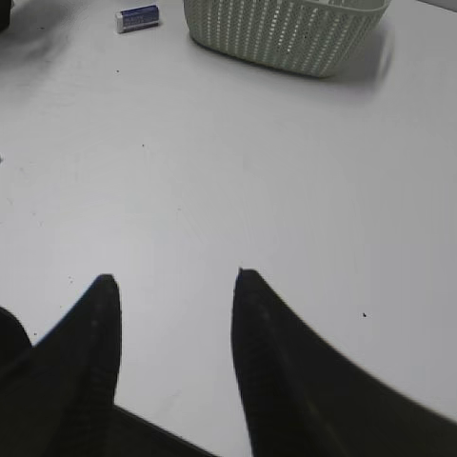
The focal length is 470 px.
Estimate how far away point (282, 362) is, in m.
0.079
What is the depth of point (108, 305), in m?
0.100
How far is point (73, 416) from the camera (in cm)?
6.9
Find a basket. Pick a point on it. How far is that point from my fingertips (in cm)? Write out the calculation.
Where the fingertips would meet: pixel (179, 308), depth ≈ 12.1 cm
Basket: pixel (307, 37), depth ≈ 45.5 cm
Forward = object depth - fingertip depth = 45.5 - 12.1 = 33.4 cm
Right of the fingertips ≈ 12.1 cm
Down from the fingertips ≈ -19.3 cm
Straight-line distance = √(forward² + right² + down²) = √(33.4² + 12.1² + (-19.3)²) = 40.4 cm
